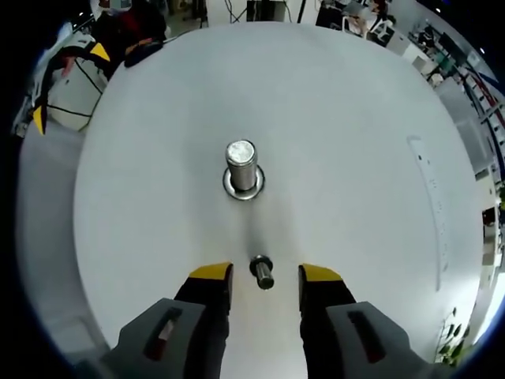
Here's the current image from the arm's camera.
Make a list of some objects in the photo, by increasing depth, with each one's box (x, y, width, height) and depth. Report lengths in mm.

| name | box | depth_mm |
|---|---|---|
| silver metal bolt | [226, 140, 31, 52] | 93 |
| silver metal bolt | [256, 262, 18, 28] | 113 |

